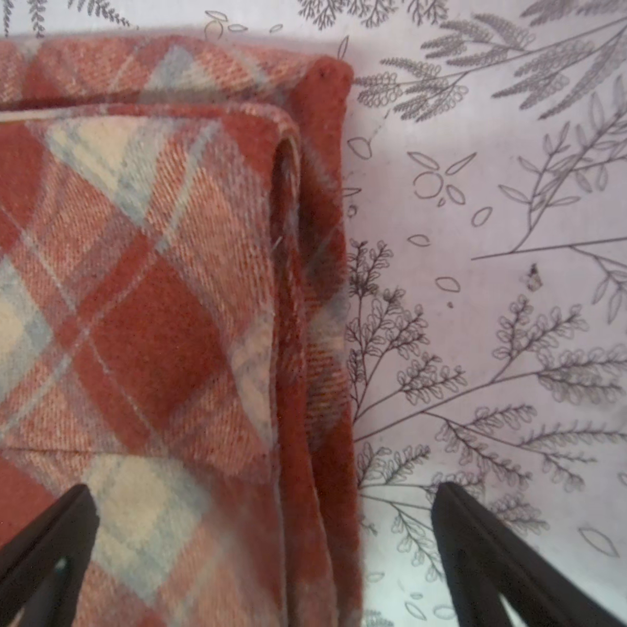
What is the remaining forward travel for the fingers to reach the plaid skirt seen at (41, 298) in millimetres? 58 millimeters
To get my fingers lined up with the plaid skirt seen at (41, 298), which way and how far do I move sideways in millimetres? 82 millimeters left
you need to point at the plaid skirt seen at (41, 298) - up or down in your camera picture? Up
